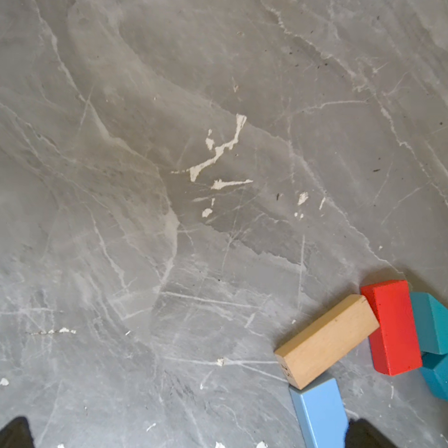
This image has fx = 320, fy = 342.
Relative to the camera, the light-blue block near <317, 400> sits at a depth of 21.3 cm.
Measured end to end, the tan block near <346, 325> is approximately 7.7 cm.
Relative to the camera, the tan block near <346, 325> sits at a depth of 22.2 cm.
